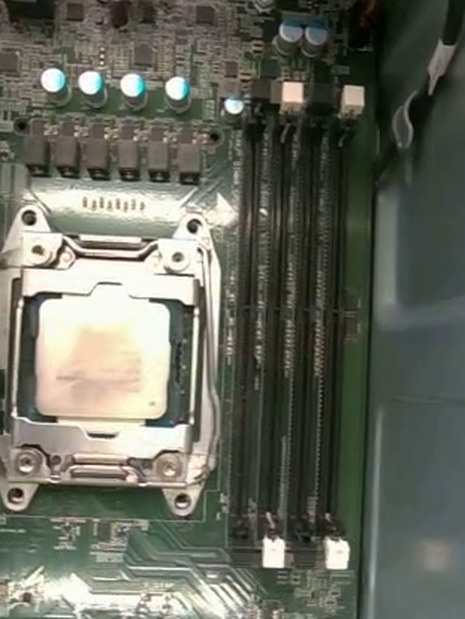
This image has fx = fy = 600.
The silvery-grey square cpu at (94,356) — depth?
7.5 inches.
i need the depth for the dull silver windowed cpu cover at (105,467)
7.4 inches.
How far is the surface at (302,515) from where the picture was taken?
7.7 inches.
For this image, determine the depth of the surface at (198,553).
7.7 inches.
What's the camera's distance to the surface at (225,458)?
7.8 inches.
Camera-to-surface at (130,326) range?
7.6 inches.
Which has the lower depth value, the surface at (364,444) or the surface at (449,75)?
The surface at (449,75).
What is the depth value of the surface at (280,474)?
7.8 inches.
